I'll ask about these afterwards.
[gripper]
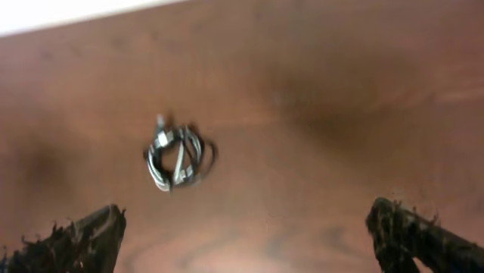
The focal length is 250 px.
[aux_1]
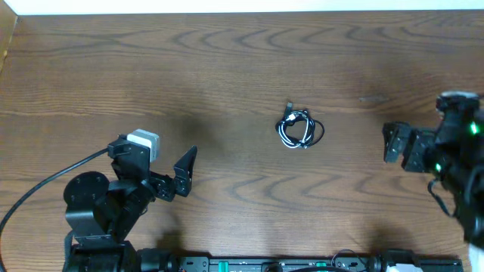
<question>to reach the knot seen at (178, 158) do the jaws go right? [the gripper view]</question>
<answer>no</answer>
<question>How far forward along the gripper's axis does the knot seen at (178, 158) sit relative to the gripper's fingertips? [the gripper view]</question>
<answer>31.7 cm</answer>
